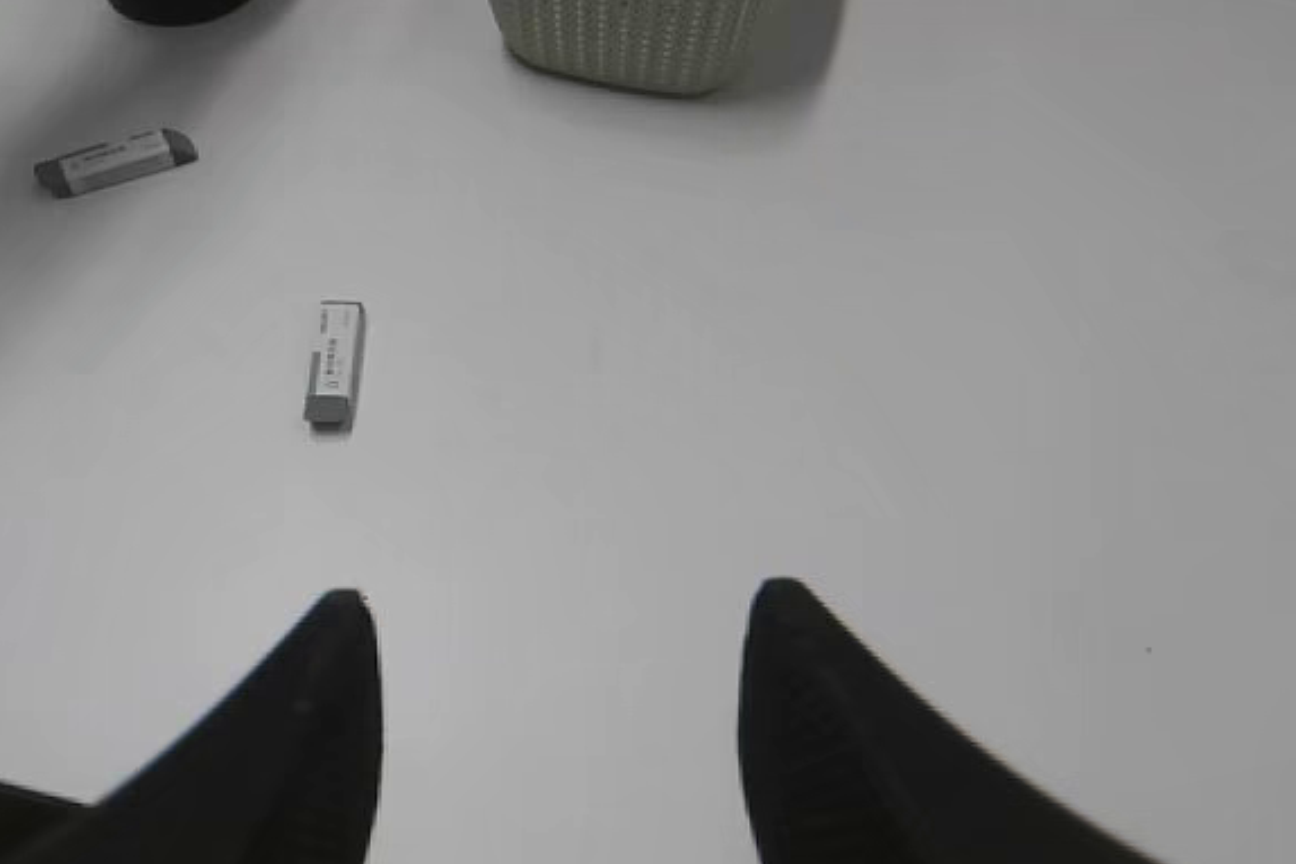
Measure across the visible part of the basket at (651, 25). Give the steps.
Real span ≈ 12.1 cm
Opposite edges: (497, 18), (766, 18)
Span in pixels = 766 - 497 = 269 px
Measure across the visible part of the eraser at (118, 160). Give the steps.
Real span ≈ 6.1 cm
Opposite edges: (42, 183), (189, 140)
Span in pixels = √((189 - 42)² + (183 - 140)²) = 153 px
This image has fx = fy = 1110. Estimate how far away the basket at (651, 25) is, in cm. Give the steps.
Depth = focal length · real span / span in pixels = 1110 · 12.1 / 269 = 49.9 cm
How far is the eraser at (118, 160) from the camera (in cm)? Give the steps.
Depth = focal length · real span / span in pixels = 1110 · 6.1 / 153 = 44.3 cm
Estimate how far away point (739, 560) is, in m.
0.383
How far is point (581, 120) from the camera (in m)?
0.509
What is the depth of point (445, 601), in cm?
36.9
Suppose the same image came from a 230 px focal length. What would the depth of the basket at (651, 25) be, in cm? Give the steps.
Depth = focal length · real span / span in pixels = 230 · 12.1 / 269 = 10.3 cm
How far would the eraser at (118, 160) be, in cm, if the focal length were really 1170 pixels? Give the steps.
Depth = focal length · real span / span in pixels = 1170 · 6.1 / 153 = 46.6 cm
